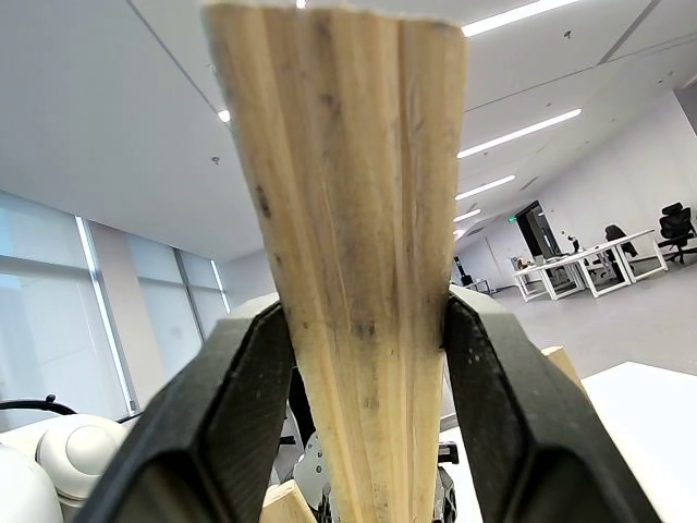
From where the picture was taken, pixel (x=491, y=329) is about three inches away.
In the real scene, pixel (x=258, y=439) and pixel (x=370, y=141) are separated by three inches, point to point.
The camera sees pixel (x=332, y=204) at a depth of three inches.
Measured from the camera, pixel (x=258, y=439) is three inches away.
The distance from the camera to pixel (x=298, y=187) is three inches.
